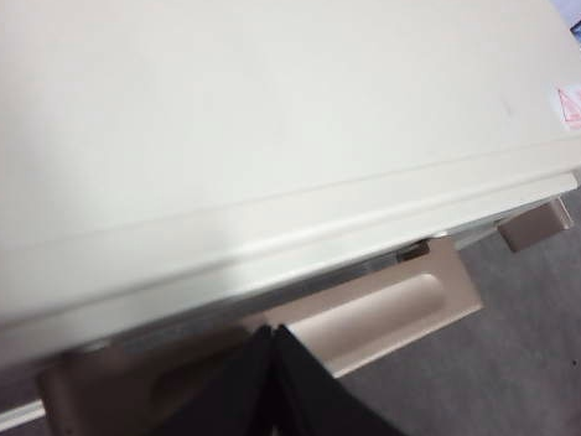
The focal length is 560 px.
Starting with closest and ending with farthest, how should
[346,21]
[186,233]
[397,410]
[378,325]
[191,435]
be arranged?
[191,435]
[186,233]
[378,325]
[346,21]
[397,410]

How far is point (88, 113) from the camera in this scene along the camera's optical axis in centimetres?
12.1

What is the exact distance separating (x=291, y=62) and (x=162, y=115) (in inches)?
1.80

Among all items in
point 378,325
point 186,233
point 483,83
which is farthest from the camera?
point 483,83

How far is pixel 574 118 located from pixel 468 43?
5.4 centimetres

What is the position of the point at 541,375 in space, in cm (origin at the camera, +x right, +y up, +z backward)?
(20.7, -13.1, -47.1)

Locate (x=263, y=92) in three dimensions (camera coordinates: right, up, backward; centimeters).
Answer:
(-0.7, 3.3, -14.8)

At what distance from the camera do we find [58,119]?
117 millimetres

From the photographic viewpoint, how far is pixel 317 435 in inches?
3.23

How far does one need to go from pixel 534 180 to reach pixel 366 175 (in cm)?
7.5

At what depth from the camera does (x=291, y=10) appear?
0.17 m

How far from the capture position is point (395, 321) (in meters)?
0.16

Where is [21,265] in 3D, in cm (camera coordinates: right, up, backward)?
(-4.9, -0.9, -10.2)

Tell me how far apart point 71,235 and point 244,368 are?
42 millimetres

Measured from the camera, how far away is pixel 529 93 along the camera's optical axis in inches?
8.49

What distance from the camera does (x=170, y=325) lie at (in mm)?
126

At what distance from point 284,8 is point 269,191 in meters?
0.06

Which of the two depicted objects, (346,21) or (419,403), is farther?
(419,403)

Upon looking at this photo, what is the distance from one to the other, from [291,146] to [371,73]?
4.5 cm

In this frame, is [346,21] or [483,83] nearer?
[346,21]

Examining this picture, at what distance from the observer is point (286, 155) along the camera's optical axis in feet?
0.47

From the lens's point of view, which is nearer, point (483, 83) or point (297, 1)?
point (297, 1)

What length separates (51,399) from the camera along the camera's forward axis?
0.11 metres
